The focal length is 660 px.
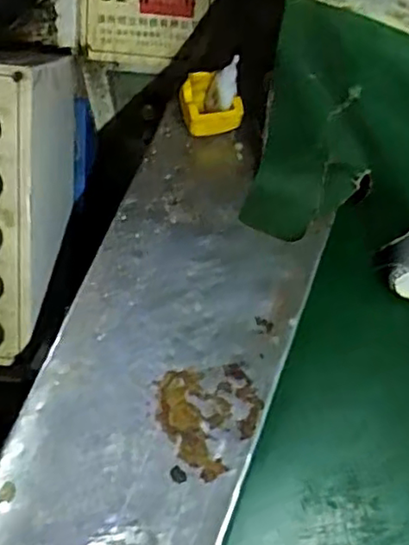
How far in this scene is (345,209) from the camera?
76.1cm

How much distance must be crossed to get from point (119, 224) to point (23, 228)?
103mm

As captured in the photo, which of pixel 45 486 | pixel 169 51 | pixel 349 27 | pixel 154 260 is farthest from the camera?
pixel 169 51

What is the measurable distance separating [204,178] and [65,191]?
0.202m

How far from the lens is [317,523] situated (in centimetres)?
67.8

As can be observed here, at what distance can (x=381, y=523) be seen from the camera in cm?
67.7

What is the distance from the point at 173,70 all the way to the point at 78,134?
15.2cm

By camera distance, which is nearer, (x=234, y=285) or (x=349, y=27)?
(x=349, y=27)

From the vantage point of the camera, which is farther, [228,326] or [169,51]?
[169,51]

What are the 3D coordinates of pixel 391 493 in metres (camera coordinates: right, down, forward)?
(0.190, 0.225, 0.684)

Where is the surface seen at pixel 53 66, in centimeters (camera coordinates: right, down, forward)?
(-17.1, -23.4, 74.8)

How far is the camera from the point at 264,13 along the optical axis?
0.795m

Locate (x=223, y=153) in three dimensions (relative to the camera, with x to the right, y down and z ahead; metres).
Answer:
(0.022, -0.134, 0.746)

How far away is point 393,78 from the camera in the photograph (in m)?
0.526

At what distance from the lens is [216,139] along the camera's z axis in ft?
2.463

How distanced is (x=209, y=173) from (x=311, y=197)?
0.388ft

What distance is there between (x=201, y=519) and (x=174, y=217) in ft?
1.008

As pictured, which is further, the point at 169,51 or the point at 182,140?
the point at 169,51

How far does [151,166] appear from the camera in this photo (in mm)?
749

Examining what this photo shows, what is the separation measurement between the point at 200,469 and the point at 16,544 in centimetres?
18.2

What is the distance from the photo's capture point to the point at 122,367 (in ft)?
2.239

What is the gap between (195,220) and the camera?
727 mm

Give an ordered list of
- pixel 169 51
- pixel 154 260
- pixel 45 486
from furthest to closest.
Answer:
pixel 169 51 → pixel 154 260 → pixel 45 486
